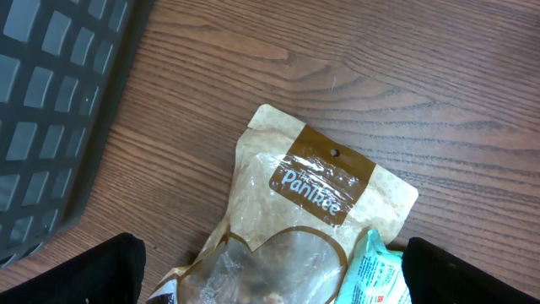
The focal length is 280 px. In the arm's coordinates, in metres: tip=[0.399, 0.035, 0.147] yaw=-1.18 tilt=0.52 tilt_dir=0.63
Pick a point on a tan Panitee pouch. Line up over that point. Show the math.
Tan Panitee pouch: at (314, 194)
Where the gripper would land: (290, 201)
Gap right in the picture ≈ 0.019 m
Gap up in the picture ≈ 0.005 m
Picture right, in the arm's axes = (cos(yaw), sin(yaw)) = (cos(-1.18), sin(-1.18)) = (0.381, -0.925)
Picture up, in the arm's axes = (-sin(yaw), cos(yaw)) = (0.925, 0.381)
Move = gap right × picture right + gap up × picture up = 0.019 × (0.381, -0.925) + 0.005 × (0.925, 0.381) = (0.012, -0.016) m
Goal = tip + move = (0.399, 0.035) + (0.012, -0.016) = (0.411, 0.019) m
Length of the move = √(0.012² + (-0.016)²) = 0.02000 m
Lined up already (within 0.02 m)? 0.02000 ≥ 0.02, so no
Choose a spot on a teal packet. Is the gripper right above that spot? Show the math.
Teal packet: at (374, 284)
Where the gripper would land: (290, 201)
Gap right in the picture ≈ 0.064 m
Gap up in the picture ≈ -0.060 m
Picture right, in the arm's axes = (cos(yaw), sin(yaw)) = (cos(-1.18), sin(-1.18)) = (0.381, -0.925)
Picture up, in the arm's axes = (-sin(yaw), cos(yaw)) = (0.925, 0.381)
Move = gap right × picture right + gap up × picture up = 0.064 × (0.381, -0.925) + (-0.060) × (0.925, 0.381) = (-0.031, -0.082) m
Goal = tip + move = (0.399, 0.035) + (-0.031, -0.082) = (0.368, -0.047) m
Length of the move = √((-0.031)² + (-0.082)²) = 0.088 m
Lined up (within 0.02 m)? 0.088 ≥ 0.02, so no
